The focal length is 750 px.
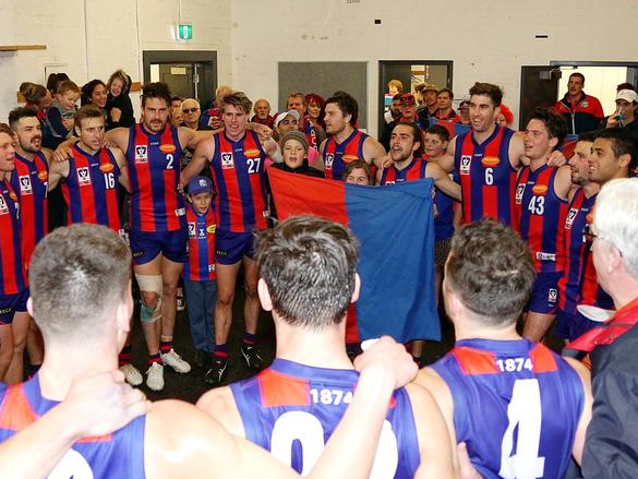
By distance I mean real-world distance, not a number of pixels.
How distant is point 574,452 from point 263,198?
411 cm

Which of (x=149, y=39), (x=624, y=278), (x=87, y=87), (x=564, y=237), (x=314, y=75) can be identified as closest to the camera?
(x=624, y=278)

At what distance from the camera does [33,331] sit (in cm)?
536

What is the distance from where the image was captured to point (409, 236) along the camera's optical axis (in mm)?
5312

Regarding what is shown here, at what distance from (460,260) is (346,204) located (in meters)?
3.29

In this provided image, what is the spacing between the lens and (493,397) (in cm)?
208

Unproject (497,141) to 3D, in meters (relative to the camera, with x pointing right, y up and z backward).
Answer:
(1.45, 0.79, -6.09)

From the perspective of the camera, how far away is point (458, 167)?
6.21 meters

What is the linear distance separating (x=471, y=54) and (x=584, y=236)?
7.97m

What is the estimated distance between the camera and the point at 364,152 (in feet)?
21.4

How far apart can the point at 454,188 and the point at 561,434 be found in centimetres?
405

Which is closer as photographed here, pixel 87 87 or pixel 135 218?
pixel 135 218

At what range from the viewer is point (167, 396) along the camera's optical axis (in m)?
5.39

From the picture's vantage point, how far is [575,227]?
4795mm

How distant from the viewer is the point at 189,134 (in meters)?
6.08

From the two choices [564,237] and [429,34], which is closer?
[564,237]

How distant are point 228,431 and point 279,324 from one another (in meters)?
0.29

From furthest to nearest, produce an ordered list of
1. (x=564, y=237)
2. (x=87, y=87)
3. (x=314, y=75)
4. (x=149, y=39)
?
(x=314, y=75)
(x=149, y=39)
(x=87, y=87)
(x=564, y=237)

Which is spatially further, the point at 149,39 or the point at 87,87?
the point at 149,39

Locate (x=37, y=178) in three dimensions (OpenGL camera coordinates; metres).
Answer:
(-2.03, 0.44, -5.43)

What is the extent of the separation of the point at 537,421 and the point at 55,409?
1.27 metres

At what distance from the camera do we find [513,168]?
19.7 ft

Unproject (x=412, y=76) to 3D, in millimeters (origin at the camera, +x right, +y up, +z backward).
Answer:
(1649, 2857, -13238)
